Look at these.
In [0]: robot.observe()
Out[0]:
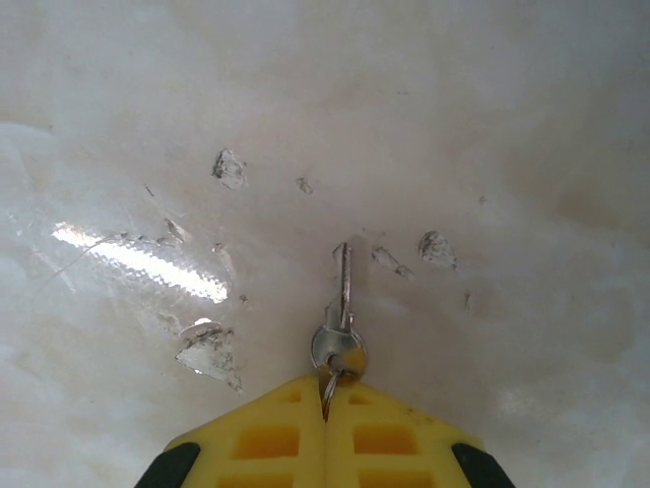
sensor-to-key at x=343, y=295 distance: 8.8 centimeters
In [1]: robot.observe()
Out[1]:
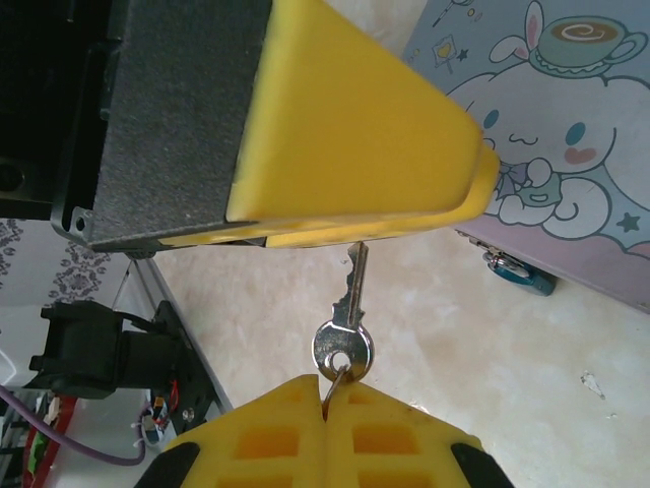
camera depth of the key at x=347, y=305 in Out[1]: 9.1 centimeters
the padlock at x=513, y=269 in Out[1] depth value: 17.8 centimeters
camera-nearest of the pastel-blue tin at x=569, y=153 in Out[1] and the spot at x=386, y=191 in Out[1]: the spot at x=386, y=191 in Out[1]
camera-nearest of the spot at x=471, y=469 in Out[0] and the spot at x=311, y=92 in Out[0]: the spot at x=471, y=469 in Out[0]
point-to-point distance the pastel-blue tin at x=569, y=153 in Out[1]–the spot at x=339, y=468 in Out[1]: 13.1 centimeters
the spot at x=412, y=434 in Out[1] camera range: 6.8 centimeters
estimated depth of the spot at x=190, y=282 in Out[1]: 51.3 centimeters
